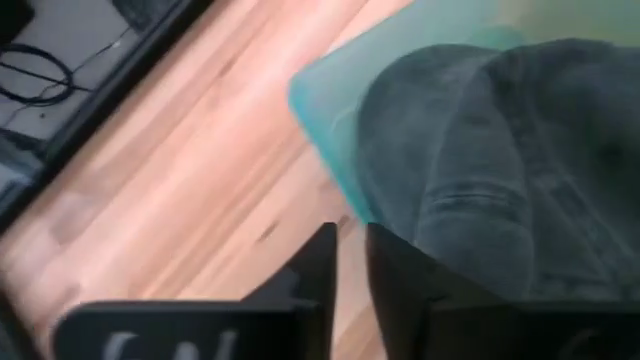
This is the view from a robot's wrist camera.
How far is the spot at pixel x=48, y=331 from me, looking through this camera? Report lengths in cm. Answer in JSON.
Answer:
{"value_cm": 28.0}
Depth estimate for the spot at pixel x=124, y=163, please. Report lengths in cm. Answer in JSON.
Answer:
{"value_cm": 30.0}
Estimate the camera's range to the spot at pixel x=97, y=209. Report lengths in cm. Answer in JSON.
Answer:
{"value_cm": 29.6}
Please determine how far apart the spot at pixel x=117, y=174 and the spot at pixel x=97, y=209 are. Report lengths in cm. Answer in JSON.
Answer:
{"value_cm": 3.6}
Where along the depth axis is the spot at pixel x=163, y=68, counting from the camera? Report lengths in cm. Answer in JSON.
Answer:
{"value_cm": 31.5}
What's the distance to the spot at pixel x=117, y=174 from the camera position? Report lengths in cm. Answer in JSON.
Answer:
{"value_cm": 30.0}
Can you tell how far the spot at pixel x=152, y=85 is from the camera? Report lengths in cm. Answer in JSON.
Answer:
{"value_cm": 31.3}
